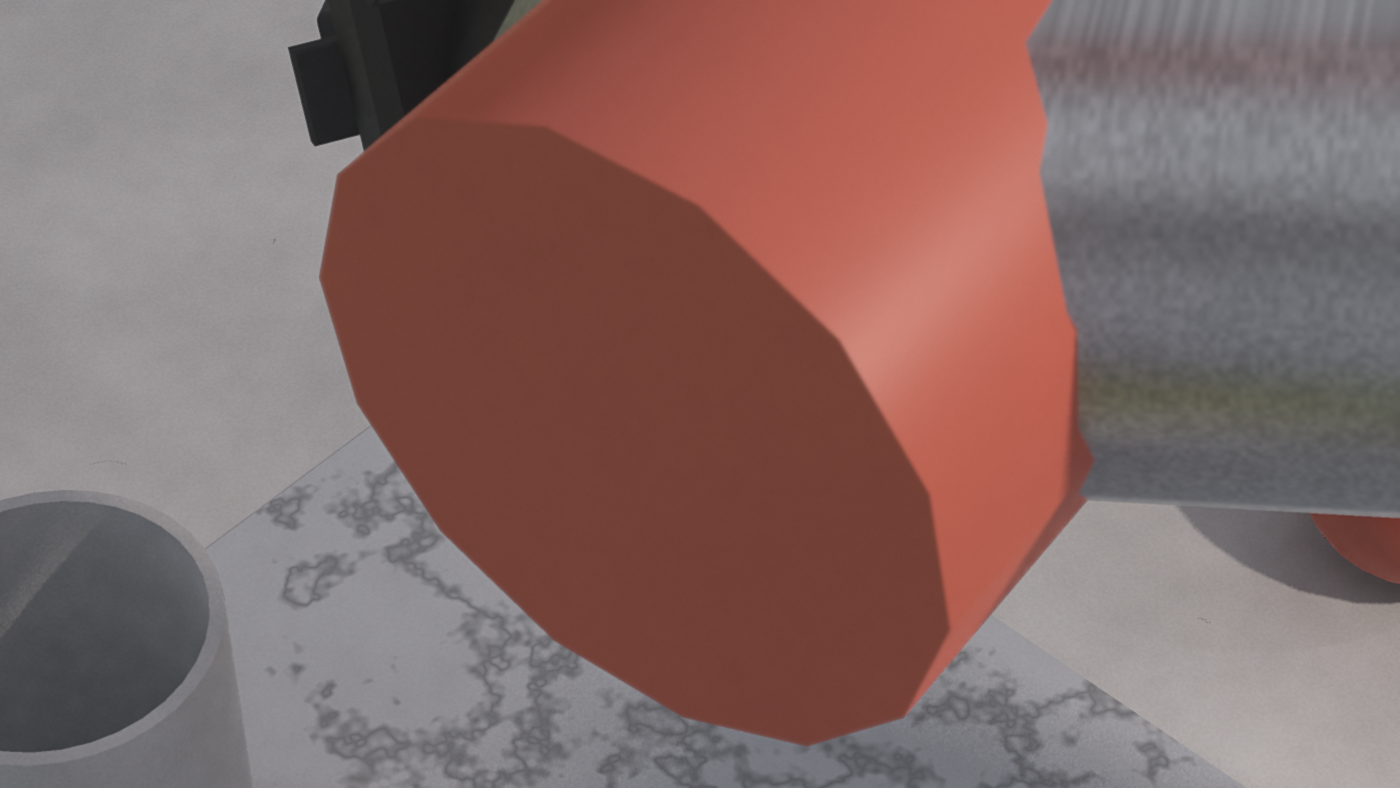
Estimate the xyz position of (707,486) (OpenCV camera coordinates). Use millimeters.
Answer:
(1, 12, 399)

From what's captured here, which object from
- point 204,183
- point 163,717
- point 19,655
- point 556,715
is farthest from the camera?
point 204,183

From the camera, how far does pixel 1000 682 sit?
2.349 ft

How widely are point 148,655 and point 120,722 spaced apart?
28mm

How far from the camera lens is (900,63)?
38.5 cm

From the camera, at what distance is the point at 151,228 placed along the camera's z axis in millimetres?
815

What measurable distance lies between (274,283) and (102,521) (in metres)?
0.17

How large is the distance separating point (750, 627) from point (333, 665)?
319mm

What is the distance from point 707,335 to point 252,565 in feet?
1.23

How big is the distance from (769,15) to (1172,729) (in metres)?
0.36

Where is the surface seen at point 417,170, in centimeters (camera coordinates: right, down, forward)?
(-3.6, -2.8, 39.5)

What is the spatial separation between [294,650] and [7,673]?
0.255 ft

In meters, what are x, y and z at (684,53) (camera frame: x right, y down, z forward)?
(-0.002, -0.042, 0.382)

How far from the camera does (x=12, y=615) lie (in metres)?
0.65

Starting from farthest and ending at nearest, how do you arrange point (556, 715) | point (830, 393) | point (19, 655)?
1. point (556, 715)
2. point (19, 655)
3. point (830, 393)

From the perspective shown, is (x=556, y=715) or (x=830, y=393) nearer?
(x=830, y=393)

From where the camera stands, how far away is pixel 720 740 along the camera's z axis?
2.308 feet

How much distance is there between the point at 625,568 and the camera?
1.387ft

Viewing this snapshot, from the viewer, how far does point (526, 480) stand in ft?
1.39

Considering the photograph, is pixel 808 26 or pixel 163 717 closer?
pixel 808 26

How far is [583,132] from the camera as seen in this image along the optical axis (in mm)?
372

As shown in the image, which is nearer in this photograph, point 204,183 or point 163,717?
point 163,717

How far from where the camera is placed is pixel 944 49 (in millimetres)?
389
